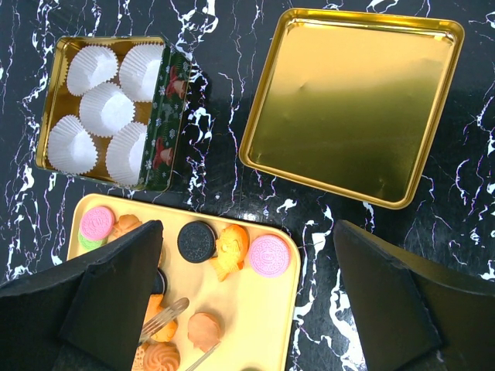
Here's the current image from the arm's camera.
Query: Where the orange fish-shaped cookie located at <233, 243> currently is, that's where the gold tin located at <353, 88> should go; what's the move in the camera's left/right, up/down and forward/back directions?
A) left 12.0 centimeters, down 15.6 centimeters and forward 1.5 centimeters
B) right 12.0 centimeters, up 15.6 centimeters and forward 1.5 centimeters
C) right 12.0 centimeters, down 15.6 centimeters and forward 1.5 centimeters
D) left 12.0 centimeters, up 15.6 centimeters and forward 1.5 centimeters
Result: A) left 12.0 centimeters, down 15.6 centimeters and forward 1.5 centimeters
Query: Quick one: in the image, is the gold tin located at <353, 88> right of the yellow tray located at <253, 304> or left of it?
A) right
B) left
Result: A) right
Query: To place the orange fish-shaped cookie at the yellow tray located at <253, 304>, would a person move it down or up in the picture?
A) down
B) up
Result: A) down
